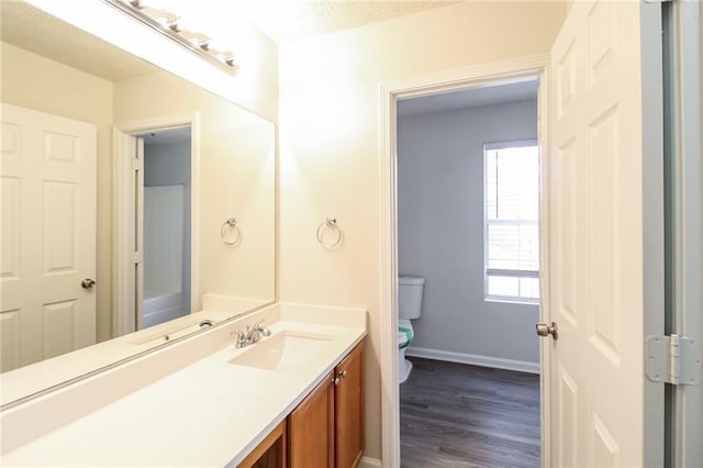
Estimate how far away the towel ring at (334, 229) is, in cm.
187.7
